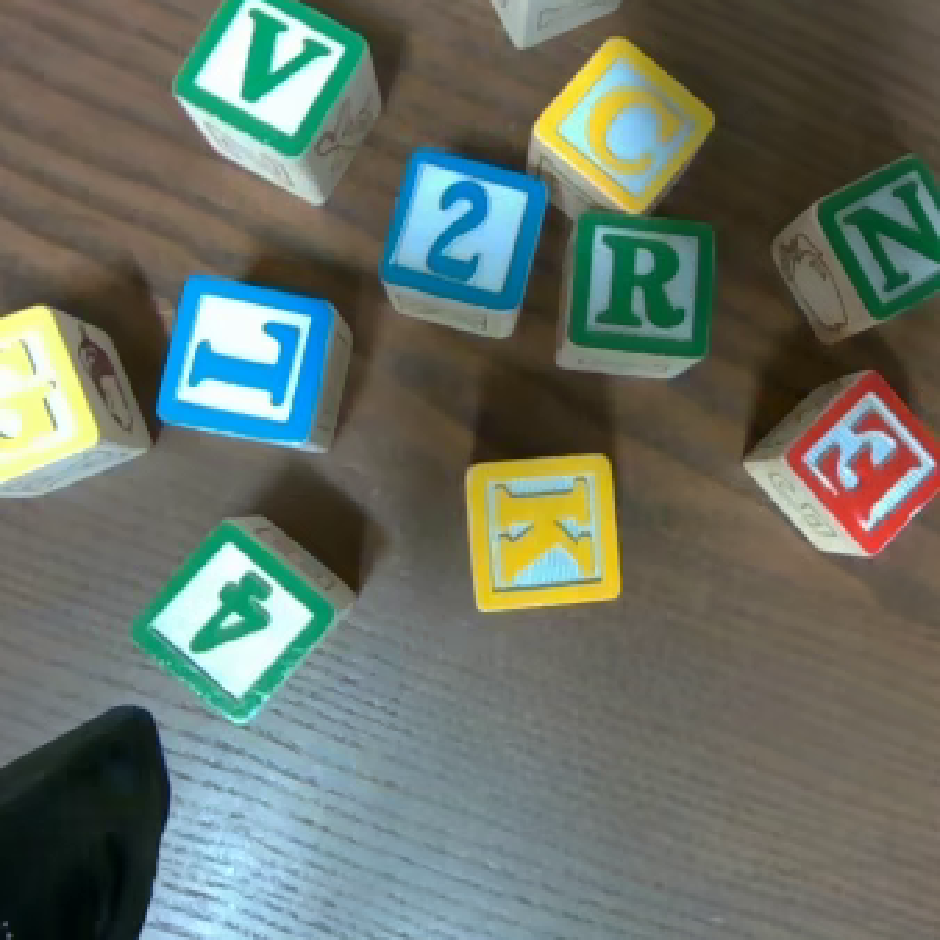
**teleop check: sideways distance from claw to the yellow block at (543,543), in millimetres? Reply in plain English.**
For the fingers to line up with the yellow block at (543,543), the hand should shift 8mm to the left.

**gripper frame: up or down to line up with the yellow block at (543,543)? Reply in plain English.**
In the tool frame, pointing straight at the yellow block at (543,543) requires the gripper to move down.

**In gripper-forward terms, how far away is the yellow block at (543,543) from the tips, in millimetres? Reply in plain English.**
Projected onto the approach axis, the distance from the fingertips to the yellow block at (543,543) comes to 86mm.

